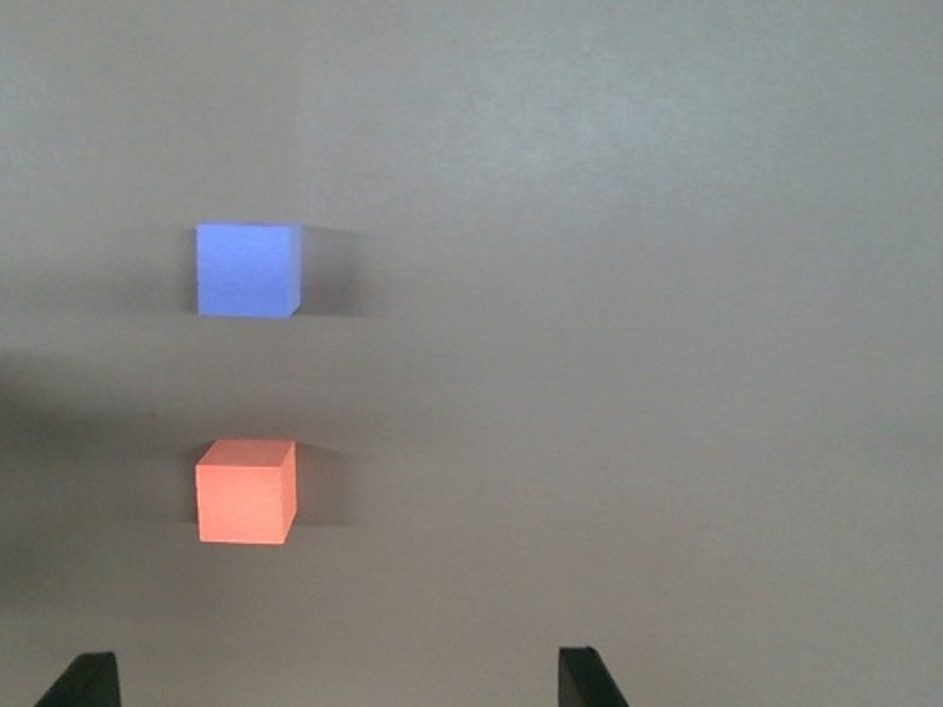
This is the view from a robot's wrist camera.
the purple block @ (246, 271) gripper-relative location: left 7.9 centimeters / up 10.0 centimeters / forward 33.9 centimeters
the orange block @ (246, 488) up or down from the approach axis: down
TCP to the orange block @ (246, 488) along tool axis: 36.5 centimeters
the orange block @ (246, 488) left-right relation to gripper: left
